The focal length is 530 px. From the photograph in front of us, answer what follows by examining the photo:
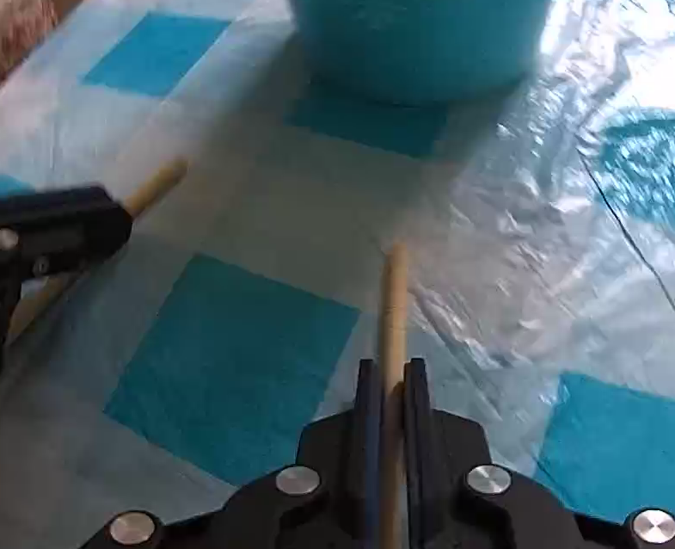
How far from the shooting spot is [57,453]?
14.0 cm

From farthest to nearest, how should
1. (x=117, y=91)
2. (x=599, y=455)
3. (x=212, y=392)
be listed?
(x=117, y=91), (x=212, y=392), (x=599, y=455)

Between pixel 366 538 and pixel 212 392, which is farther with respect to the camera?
pixel 212 392

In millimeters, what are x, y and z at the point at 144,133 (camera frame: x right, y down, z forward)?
(-78, -55, 198)

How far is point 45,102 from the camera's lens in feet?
0.721

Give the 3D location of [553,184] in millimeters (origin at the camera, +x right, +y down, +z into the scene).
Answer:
(71, -30, 163)

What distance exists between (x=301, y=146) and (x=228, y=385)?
8.7 centimetres

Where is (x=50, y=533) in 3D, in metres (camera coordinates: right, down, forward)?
(-0.088, 0.078, 0.129)

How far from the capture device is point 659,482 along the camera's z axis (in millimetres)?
113

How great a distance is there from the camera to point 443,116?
18.3 centimetres

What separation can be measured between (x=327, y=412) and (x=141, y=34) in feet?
0.672

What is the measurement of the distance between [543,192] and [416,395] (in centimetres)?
9.2

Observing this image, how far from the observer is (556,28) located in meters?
0.201

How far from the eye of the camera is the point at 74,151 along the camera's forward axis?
200 millimetres

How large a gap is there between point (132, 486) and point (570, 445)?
120 millimetres

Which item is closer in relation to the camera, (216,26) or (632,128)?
(632,128)

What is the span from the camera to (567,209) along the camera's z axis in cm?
15.8

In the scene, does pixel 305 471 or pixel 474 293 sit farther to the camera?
pixel 474 293

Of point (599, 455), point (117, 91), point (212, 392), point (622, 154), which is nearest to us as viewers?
point (599, 455)

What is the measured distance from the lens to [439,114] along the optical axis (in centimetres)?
18.3

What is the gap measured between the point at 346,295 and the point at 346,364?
2.1cm

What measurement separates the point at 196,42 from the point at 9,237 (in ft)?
0.465

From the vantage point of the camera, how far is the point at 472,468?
3.27 inches
